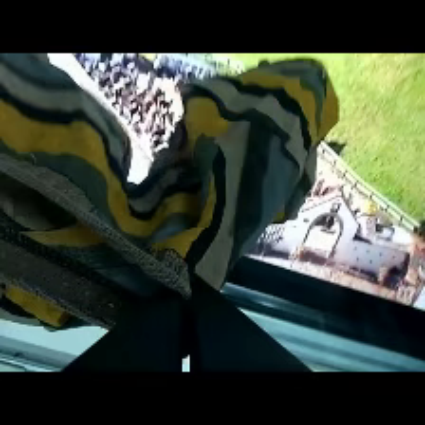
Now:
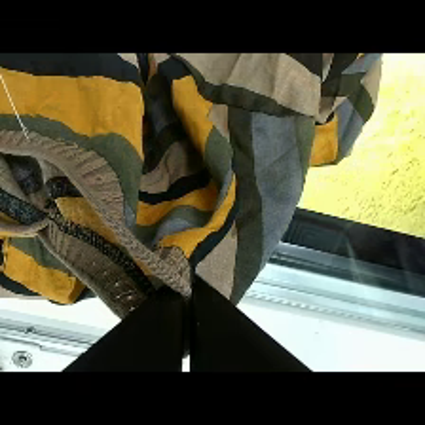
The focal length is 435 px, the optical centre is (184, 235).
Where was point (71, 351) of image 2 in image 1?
hidden
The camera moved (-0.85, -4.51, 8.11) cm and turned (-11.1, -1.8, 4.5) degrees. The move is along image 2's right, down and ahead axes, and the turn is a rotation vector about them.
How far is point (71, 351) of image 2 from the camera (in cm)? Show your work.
In image 1: hidden, so can't triangulate
Depth ≈ 45.7 cm
